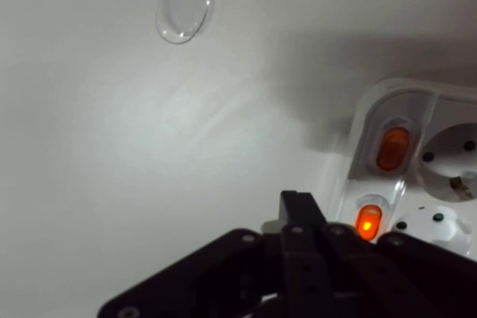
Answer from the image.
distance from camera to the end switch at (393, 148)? 7.2 in.
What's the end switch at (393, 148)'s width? 0.6 in.
